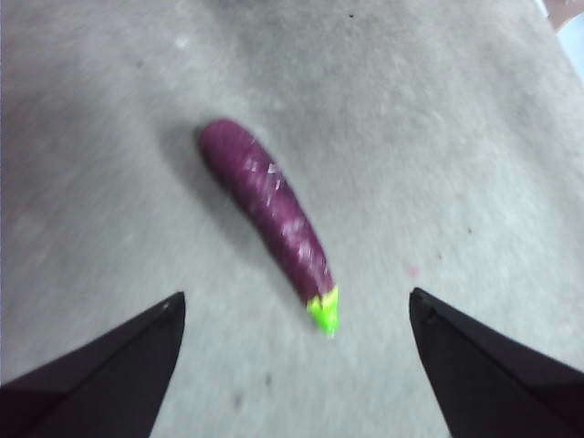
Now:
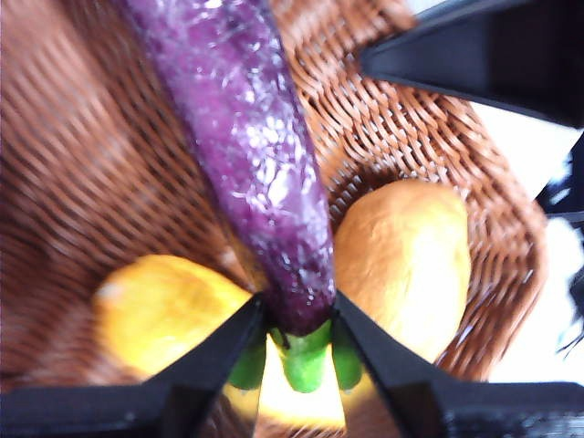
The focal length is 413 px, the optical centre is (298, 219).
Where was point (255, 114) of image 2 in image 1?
moved
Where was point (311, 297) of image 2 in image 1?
moved
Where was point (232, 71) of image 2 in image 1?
moved
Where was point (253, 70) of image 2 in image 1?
moved
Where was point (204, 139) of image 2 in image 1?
moved
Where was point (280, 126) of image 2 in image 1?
moved
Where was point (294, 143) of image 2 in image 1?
moved
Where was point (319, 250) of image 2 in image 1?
moved
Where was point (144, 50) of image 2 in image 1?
moved
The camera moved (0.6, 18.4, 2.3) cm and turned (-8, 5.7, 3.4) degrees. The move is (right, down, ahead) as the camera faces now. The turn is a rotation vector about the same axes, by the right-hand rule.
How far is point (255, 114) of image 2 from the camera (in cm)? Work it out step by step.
Match in image 1: it moved, so can't triangulate
Estimated depth ≈ 8.0 cm
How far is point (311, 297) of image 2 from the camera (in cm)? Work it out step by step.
Match in image 1: it moved, so can't triangulate
Estimated depth ≈ 10.6 cm
